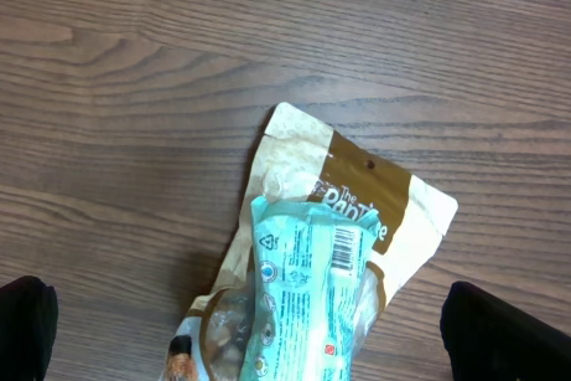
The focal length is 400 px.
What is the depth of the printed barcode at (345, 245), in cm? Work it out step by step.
Real size: about 2.4 cm
Edges: (342, 270), (347, 229)
Apparent size = sqrt((347 - 342)^2 + (270 - 229)^2) = 41 px
Distance = focal length * real size / apparent size = 400 * 2.4 / 41 = 23.4 cm
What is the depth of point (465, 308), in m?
0.087
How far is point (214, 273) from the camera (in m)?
0.298
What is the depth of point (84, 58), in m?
0.297
